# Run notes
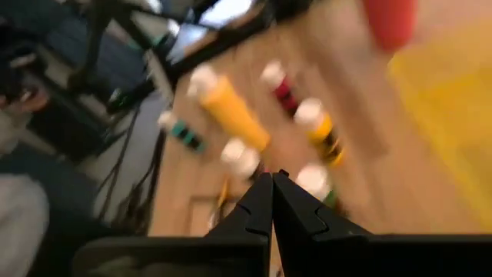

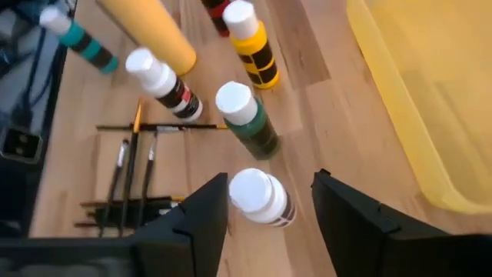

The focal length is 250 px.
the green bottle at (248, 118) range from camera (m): 0.18
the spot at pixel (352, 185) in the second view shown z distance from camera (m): 0.23
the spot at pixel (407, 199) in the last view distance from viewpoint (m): 0.21
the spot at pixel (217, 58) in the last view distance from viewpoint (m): 0.33
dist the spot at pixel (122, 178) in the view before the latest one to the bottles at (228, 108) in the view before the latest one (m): 2.15
